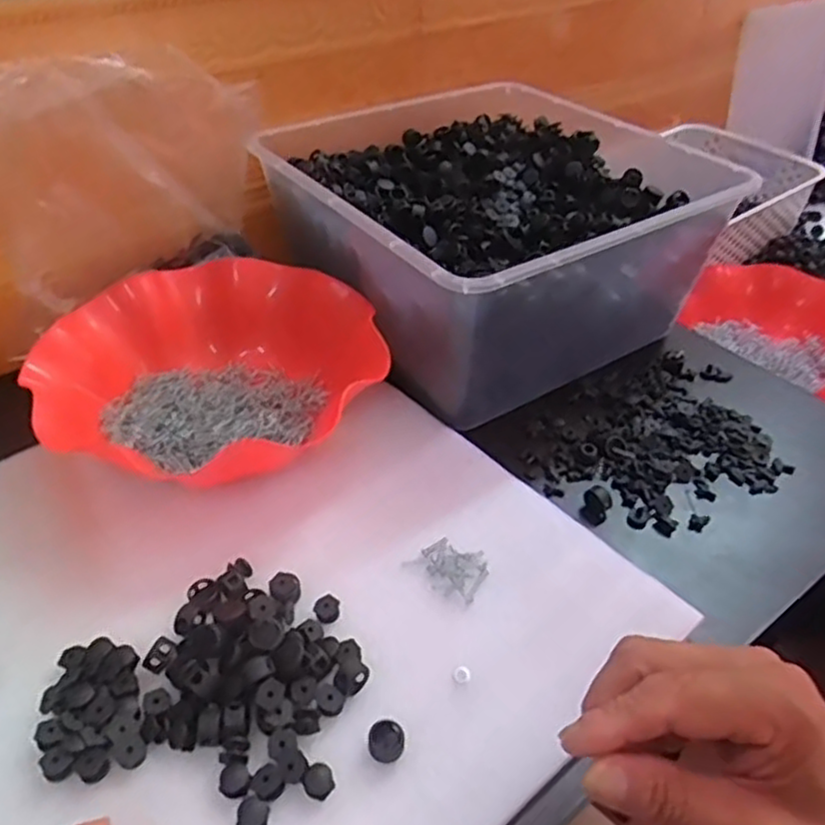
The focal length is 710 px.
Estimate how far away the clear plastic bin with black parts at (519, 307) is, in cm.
60.2
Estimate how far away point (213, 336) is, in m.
0.47
